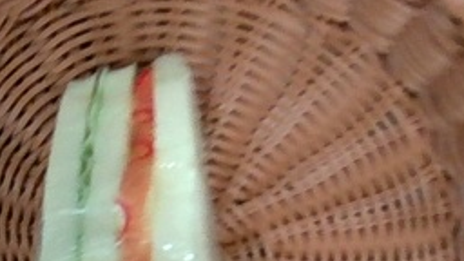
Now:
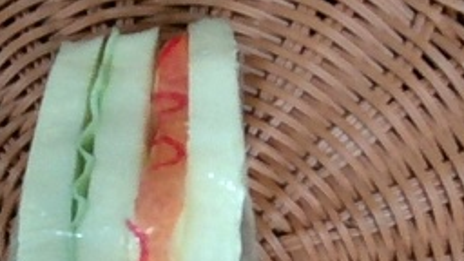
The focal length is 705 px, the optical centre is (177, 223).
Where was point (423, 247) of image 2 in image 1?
[346, 194]
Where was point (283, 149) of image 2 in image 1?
[231, 140]
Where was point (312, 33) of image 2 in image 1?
[237, 54]
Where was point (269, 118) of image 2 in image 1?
[216, 120]
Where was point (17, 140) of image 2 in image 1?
[38, 166]
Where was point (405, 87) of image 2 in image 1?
[311, 81]
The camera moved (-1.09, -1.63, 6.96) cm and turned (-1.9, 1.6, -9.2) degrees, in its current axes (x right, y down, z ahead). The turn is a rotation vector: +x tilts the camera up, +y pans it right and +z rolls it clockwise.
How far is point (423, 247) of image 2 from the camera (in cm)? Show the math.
In image 1: (346, 194)
Lens distortion: small
Without the rotation = (346, 194) rotated by (1.9, -1.6, 9.2) degrees = (330, 197)
Parallax in x = 330 - 423 = -93 px
Pixels from centre = 330 - 177 = 153 px
Depth = (focal length · move right - pixels from centre · move ahead) / parallax = (705 · (-1.09) - 153 · 6.96) / (-93) = (-768.45 - 1064.88) / (-93) = -1833.33 / (-93) = 19.7 cm
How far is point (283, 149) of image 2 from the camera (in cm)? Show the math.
In image 1: (231, 140)
Lens distortion: small
Without the rotation = (231, 140) rotated by (1.9, -1.6, 9.2) degrees = (226, 125)
Parallax in x = 226 - 283 = -57 px
Pixels from centre = 226 - 177 = 49 px
Depth = (focal length · move right - pixels from centre · move ahead) / parallax = (705 · (-1.09) - 49 · 6.96) / (-57) = (-768.45 - 341.04) / (-57) = -1109.49 / (-57) = 19.5 cm
